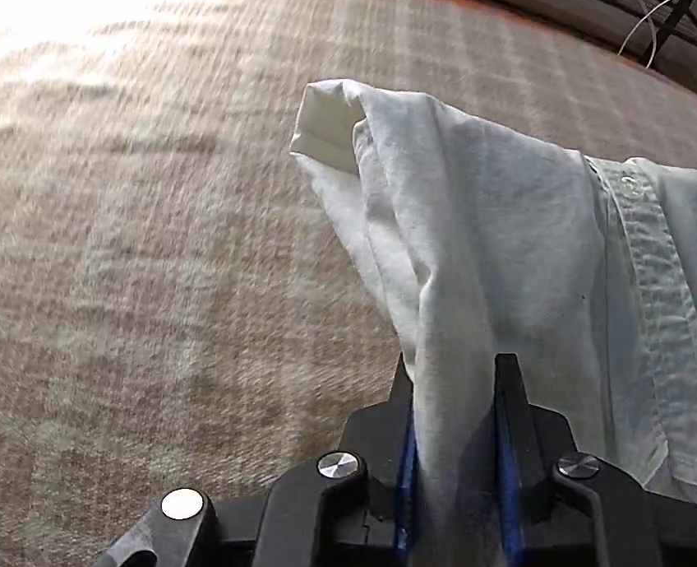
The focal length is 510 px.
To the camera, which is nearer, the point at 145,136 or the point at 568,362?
the point at 568,362

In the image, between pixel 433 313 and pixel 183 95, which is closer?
pixel 433 313

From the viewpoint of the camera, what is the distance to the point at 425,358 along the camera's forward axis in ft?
0.338

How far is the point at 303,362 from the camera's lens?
19.4 cm

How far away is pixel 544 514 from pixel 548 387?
0.065 meters

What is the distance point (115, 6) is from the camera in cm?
29.3

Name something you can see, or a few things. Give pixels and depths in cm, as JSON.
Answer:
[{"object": "lifted white shirt", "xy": [535, 230], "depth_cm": 14.2}]

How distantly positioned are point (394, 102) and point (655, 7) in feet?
4.071

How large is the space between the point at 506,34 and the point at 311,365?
13.09 inches

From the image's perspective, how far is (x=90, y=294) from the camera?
0.625ft

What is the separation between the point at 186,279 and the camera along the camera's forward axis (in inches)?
8.01

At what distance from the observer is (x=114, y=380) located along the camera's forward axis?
0.175 m

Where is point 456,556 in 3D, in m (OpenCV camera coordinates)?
(0.019, 0.056, 0.091)

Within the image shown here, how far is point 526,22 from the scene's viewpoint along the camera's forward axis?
0.402m

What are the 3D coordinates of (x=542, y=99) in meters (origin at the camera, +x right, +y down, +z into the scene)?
(0.136, -0.132, 0.327)

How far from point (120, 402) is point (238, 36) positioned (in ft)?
0.766

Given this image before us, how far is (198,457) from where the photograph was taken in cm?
16.8

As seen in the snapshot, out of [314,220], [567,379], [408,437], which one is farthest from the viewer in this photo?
[314,220]
